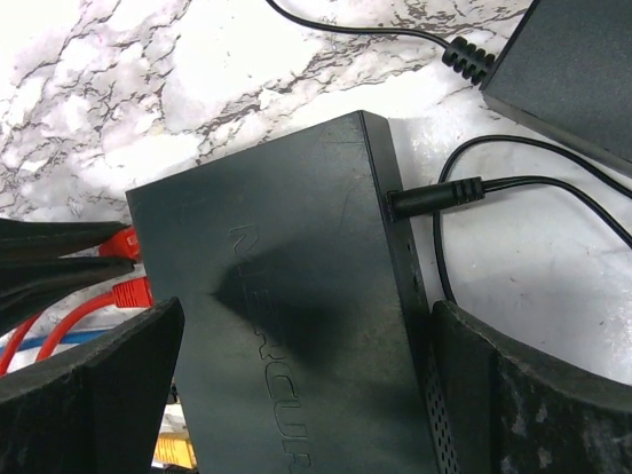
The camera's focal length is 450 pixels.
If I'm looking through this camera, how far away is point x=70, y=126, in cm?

The depth is 22.0 centimetres.

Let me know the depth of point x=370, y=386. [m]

0.135 metres.

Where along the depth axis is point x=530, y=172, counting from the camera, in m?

0.133 metres from the camera.

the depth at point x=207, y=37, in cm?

Around 17.8 centimetres.

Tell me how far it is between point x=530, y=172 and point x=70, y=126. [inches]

That's roughly 8.1 inches.

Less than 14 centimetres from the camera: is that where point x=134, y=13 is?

No

